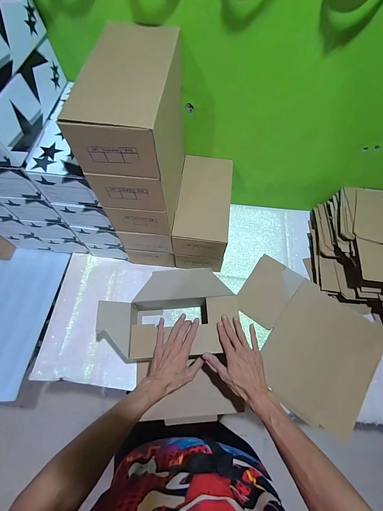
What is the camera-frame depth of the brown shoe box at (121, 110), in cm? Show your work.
Edge pixels: (120, 23), (120, 176)
True span parallel to the image plane ≈ 27.2 cm
Apparent span = 176 − 23 = 153 px
Focal length ≈ 250 px
Distance = focal length × true span ÷ apparent span = 250 × 27.2 ÷ 153 = 44.4 cm
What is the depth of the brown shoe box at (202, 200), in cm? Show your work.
Edge pixels: (209, 157), (198, 257)
True span parallel to the image plane ≈ 27.6 cm
Apparent span = √((209 − 198)² + (257 − 157)²) = 101 px
Distance = focal length × true span ÷ apparent span = 250 × 27.6 ÷ 101 = 68.3 cm
